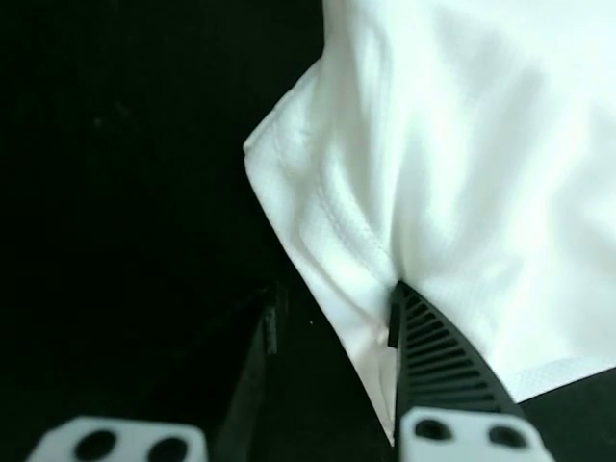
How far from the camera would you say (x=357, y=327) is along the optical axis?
12.9 cm

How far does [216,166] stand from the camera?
0.376ft

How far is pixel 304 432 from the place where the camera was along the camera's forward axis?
0.151m

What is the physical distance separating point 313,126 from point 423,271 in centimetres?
5.0

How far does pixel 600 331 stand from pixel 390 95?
9.7cm

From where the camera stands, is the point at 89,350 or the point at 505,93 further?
the point at 89,350

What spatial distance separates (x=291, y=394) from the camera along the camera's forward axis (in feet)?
0.472

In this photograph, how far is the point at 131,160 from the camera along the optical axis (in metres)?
0.114

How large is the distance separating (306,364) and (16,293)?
9.0cm

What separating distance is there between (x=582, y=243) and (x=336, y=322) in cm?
7.2

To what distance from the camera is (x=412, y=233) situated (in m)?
0.117

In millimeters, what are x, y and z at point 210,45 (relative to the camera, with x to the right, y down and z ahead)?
(-25, -44, 104)

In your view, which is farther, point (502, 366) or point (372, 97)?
point (502, 366)

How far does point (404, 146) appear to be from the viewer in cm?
10.9

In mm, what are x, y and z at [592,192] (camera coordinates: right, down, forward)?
(73, -10, 115)

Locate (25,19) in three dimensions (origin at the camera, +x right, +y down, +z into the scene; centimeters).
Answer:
(-6.9, -5.0, 10.1)

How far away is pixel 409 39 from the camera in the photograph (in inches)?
3.92

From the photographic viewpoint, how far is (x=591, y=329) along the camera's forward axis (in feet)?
0.433

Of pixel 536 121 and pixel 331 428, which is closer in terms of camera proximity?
pixel 536 121

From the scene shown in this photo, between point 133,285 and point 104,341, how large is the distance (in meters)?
0.023

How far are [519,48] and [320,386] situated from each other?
11.2 cm
